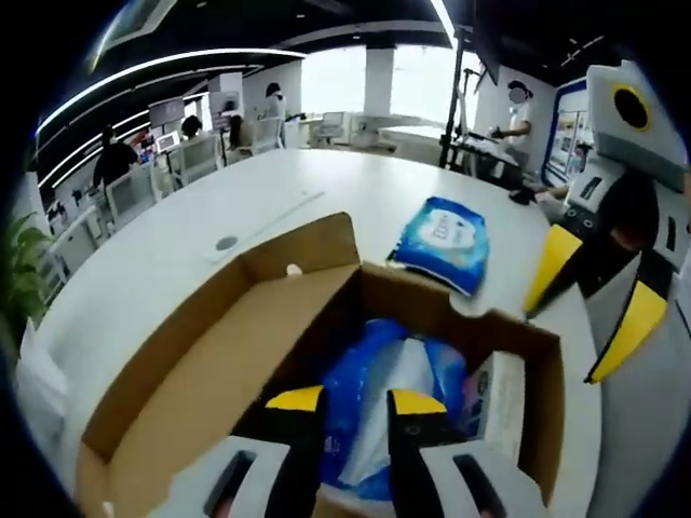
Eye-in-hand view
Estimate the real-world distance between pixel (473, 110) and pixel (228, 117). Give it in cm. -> 418.2
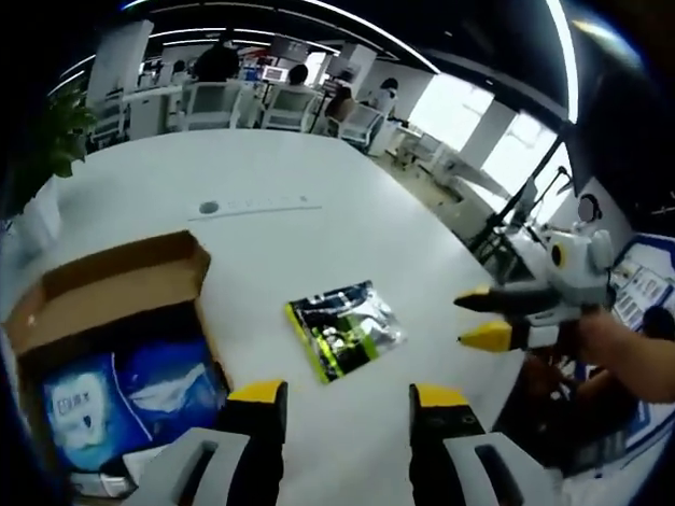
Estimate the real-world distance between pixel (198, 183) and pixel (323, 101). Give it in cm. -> 333.2
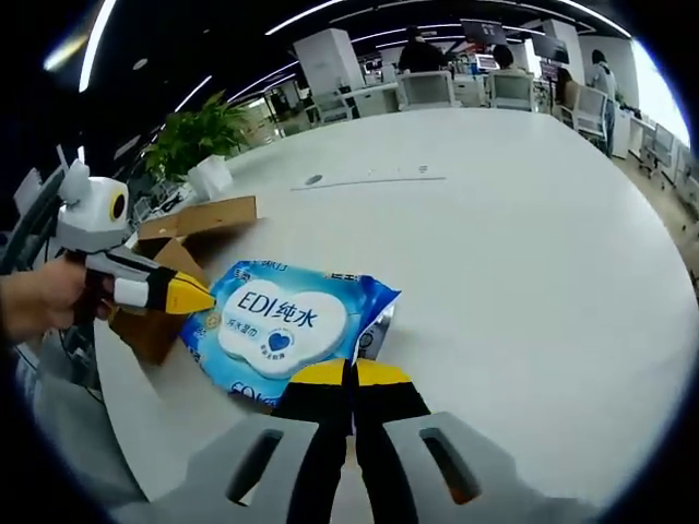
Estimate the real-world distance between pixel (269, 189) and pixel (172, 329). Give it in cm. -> 36.8
